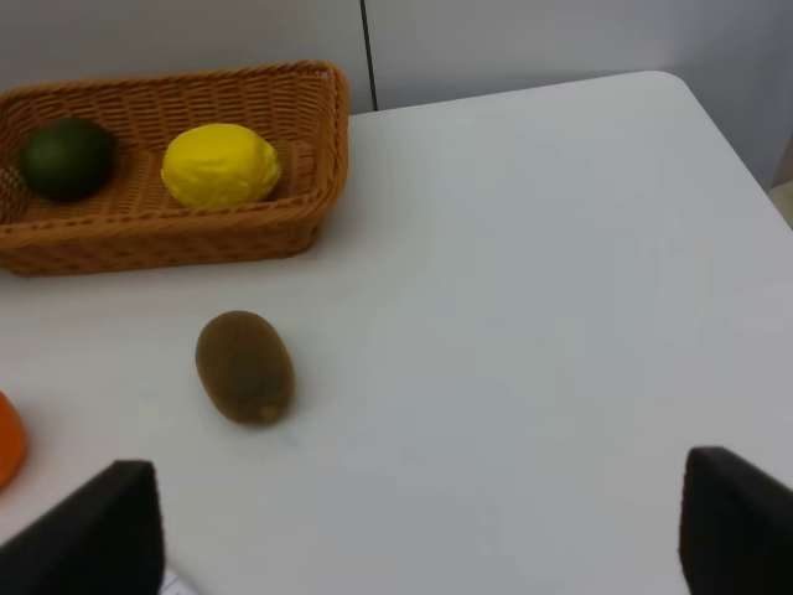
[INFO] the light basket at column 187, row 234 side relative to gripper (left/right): left
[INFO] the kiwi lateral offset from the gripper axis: 9 cm left
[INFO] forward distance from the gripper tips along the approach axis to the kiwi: 29 cm
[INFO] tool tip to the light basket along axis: 38 cm
